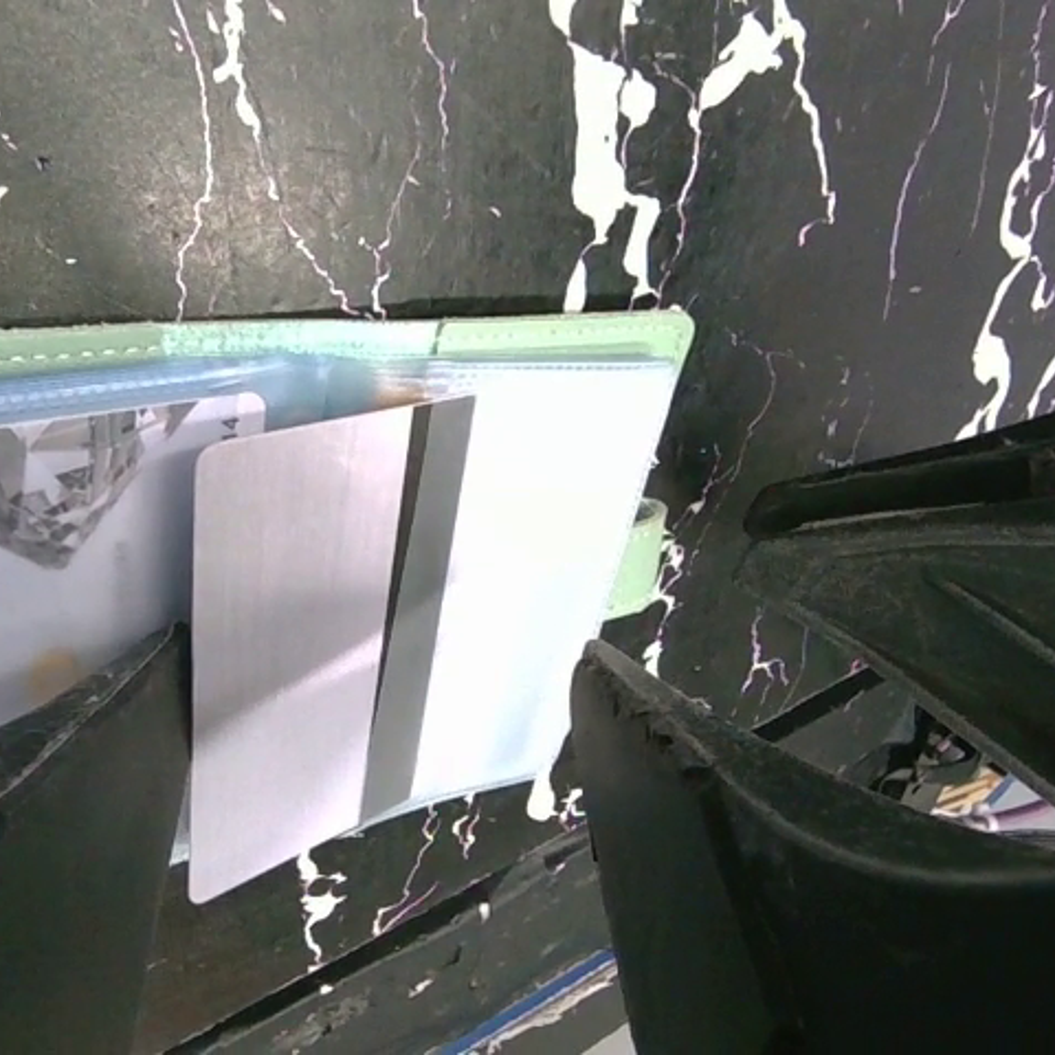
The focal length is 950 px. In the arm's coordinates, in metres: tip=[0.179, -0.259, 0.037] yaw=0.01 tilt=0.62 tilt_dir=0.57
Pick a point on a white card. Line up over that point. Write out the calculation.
White card: at (27, 517)
Spot straight below the gripper: (349, 622)
Gap right in the image ≈ -0.044 m
Gap up in the image ≈ 0.028 m
Image right, in the arm's axes = (cos(yaw), sin(yaw)) = (cos(0.01), sin(0.01)) = (1.000, 0.010)
Image up, in the arm's axes = (-sin(yaw), cos(yaw)) = (-0.010, 1.000)
Move = gap right · image right + gap up · image up = -0.044 · (1.000, 0.010) + 0.028 · (-0.010, 1.000) = (-0.044, 0.028) m
Target = tip + move = (0.179, -0.259) + (-0.044, 0.028) = (0.135, -0.231) m
Length of the move = √((-0.044)² + 0.028²) = 0.052 m
Lined up before the move (within 0.02 m)? 0.052 ≥ 0.02, so no
